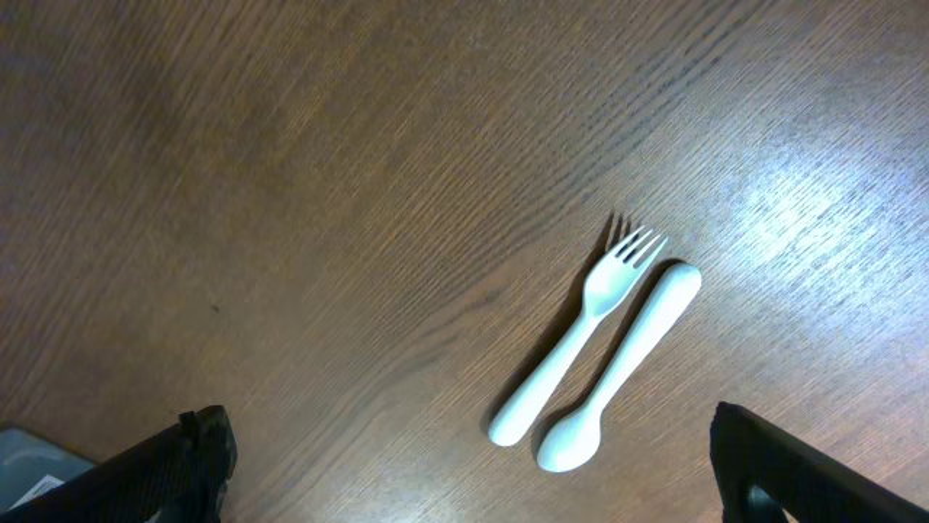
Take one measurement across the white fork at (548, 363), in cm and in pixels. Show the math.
Actual span ≈ 15.5 cm
Edges: (492, 439), (648, 231)
Span in pixels = √((648 - 492)² + (439 - 231)²) = 260 px
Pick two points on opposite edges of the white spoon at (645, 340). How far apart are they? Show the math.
Actual span ≈ 15.5 cm
Edges: (551, 471), (697, 268)
Span in pixels = √((697 - 551)² + (471 - 268)²) = 250 px
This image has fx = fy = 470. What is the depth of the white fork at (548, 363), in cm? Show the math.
Depth = focal length · actual span / span in pixels = 470 · 15.5 / 260 = 28.0 cm
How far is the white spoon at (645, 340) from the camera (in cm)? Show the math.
Depth = focal length · actual span / span in pixels = 470 · 15.5 / 250 = 29.1 cm
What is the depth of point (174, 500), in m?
0.08
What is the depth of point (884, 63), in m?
0.22
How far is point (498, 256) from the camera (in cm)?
25.7
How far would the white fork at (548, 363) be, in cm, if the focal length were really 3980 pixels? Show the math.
Depth = focal length · actual span / span in pixels = 3980 · 15.5 / 260 = 237.3 cm
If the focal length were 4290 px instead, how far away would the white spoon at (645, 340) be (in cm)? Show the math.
Depth = focal length · actual span / span in pixels = 4290 · 15.5 / 250 = 266.0 cm
